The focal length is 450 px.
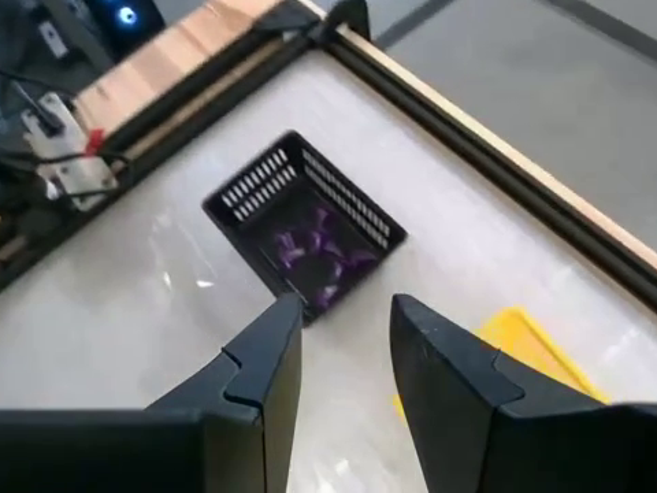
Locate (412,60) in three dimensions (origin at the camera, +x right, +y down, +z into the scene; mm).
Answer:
(296, -655, 1575)

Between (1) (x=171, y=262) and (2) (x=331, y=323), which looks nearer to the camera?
(2) (x=331, y=323)

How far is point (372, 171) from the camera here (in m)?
0.447

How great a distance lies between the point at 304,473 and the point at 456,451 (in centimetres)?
31.7

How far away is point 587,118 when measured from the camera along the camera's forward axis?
1.374 meters

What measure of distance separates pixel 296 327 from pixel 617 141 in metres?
1.544

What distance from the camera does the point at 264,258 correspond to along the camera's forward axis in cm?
42.1

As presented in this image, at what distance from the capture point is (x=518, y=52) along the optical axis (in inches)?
59.82

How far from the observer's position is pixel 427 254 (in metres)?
0.404

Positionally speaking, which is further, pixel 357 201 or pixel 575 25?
pixel 575 25

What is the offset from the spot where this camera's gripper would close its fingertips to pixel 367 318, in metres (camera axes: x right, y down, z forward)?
(0.027, 0.044, 0.281)

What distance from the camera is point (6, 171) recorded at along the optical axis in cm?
39.6

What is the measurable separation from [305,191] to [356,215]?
0.067m

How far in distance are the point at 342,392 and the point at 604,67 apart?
1.544 m

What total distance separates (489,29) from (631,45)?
1.470 ft

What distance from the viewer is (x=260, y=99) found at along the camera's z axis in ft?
1.668

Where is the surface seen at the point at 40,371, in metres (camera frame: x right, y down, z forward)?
(-0.284, 0.123, 0.423)

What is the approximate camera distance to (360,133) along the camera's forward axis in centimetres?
46.7

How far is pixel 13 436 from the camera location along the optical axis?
3.2 centimetres

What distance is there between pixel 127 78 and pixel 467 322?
0.497 m

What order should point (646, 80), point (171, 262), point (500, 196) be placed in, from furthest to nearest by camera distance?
point (646, 80) → point (171, 262) → point (500, 196)

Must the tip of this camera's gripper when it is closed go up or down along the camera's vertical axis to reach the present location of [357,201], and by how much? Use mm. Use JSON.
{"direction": "up", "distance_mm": 56}

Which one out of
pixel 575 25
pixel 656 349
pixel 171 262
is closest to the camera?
pixel 656 349

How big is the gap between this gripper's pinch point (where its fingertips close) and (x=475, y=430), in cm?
4.7

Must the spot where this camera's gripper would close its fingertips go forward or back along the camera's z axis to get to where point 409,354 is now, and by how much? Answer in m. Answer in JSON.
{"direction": "back", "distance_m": 0.019}

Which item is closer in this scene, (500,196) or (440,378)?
(440,378)

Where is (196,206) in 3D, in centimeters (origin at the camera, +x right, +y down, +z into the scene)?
(-14.1, -4.3, 46.7)
